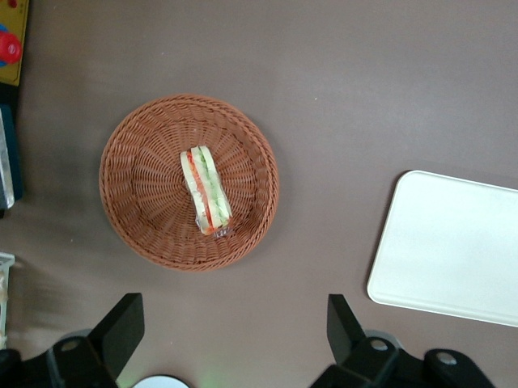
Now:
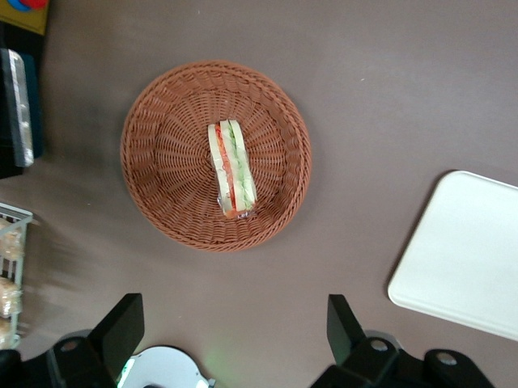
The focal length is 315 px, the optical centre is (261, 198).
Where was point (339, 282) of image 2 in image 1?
[320, 288]
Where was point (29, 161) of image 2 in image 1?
[10, 203]
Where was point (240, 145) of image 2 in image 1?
[211, 167]
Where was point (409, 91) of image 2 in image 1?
[358, 105]
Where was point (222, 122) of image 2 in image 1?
[192, 149]
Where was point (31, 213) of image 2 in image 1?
[13, 256]
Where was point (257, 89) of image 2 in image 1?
[222, 116]
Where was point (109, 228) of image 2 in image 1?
[93, 262]
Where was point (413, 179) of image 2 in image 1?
[374, 182]
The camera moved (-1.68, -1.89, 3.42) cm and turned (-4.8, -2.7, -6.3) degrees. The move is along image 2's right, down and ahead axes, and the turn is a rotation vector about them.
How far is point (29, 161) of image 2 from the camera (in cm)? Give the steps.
Same point in image 1: (10, 203)
Lens distortion: small
With the camera's turn undone = (10, 203) rotated by (4.8, 2.7, 6.3) degrees = (34, 151)
Disparity in y = 151 − 161 = -10 px
Pixels from centre = 151 − 198 = -47 px
Depth = (focal length × move down − pixels from centre × move ahead) / disparity = (315 × (-1.89) − (-47) × 3.42) / (-10) = (-595.35 − (-160.74)) / (-10) = -434.61 / (-10) = 43.5 cm
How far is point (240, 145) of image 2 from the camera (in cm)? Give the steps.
Same point in image 1: (211, 167)
Lens distortion: small
With the camera's turn undone = (211, 167) rotated by (4.8, 2.7, 6.3) degrees = (231, 136)
Disparity in x = 231 − 240 = -9 px, too small to triangulate
Estimated depth ≈ 45.5 cm
